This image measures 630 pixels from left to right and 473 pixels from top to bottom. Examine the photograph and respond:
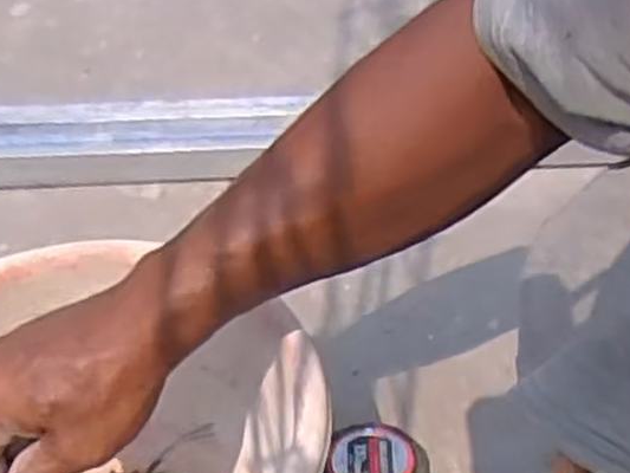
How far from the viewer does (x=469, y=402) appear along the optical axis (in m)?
0.726

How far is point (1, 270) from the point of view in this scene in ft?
1.806

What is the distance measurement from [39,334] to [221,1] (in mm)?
816

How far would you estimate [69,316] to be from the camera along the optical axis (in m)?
0.452

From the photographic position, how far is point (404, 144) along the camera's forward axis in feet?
1.296

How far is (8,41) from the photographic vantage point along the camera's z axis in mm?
1120

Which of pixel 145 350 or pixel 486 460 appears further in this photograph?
pixel 486 460

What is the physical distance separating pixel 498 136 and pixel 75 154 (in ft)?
1.946

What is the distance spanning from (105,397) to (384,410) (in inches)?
13.08

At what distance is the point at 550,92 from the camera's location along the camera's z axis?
0.339 metres

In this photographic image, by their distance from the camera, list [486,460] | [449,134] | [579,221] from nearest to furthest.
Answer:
1. [579,221]
2. [449,134]
3. [486,460]

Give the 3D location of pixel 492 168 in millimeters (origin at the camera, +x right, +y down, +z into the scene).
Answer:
(77, -29, 406)

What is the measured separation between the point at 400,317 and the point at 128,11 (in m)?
0.593

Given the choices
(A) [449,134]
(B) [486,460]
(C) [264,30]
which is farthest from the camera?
(C) [264,30]

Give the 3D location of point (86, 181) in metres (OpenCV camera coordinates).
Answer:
(-0.214, -0.050, 0.918)

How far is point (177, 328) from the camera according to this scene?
42.0 centimetres

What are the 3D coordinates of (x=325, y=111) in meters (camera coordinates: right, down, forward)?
(0.005, -0.052, 0.406)

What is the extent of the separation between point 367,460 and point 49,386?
263mm

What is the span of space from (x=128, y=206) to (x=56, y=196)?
6.7cm

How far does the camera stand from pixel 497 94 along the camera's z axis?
0.382m

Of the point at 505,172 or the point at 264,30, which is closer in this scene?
the point at 505,172

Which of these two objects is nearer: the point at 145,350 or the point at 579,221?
the point at 579,221

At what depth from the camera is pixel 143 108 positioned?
0.946m
